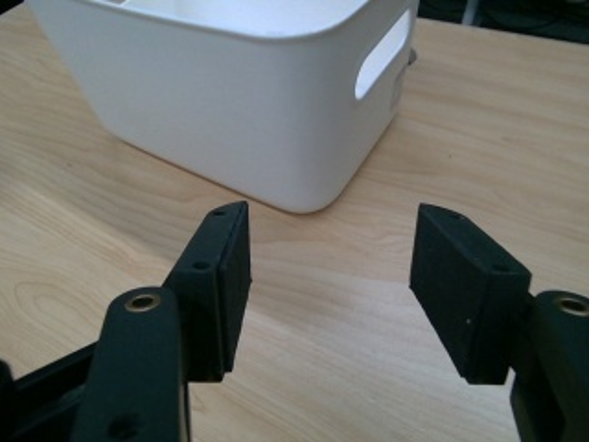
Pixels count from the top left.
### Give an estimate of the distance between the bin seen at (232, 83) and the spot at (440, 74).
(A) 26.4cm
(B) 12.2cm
(A) 26.4cm

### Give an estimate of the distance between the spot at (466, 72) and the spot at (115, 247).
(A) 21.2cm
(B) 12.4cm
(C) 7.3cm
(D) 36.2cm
(D) 36.2cm

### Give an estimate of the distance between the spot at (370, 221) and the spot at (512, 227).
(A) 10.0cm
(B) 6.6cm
(A) 10.0cm

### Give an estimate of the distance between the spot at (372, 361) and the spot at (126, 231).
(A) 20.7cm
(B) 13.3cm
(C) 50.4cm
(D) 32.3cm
(A) 20.7cm

